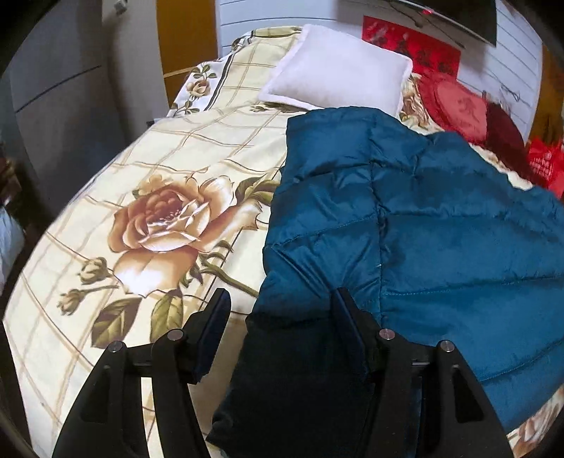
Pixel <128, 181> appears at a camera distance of 27.3 centimeters.
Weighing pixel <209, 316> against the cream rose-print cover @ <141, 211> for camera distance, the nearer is pixel <209, 316>.
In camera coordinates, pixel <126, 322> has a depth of 14.1 centimeters.
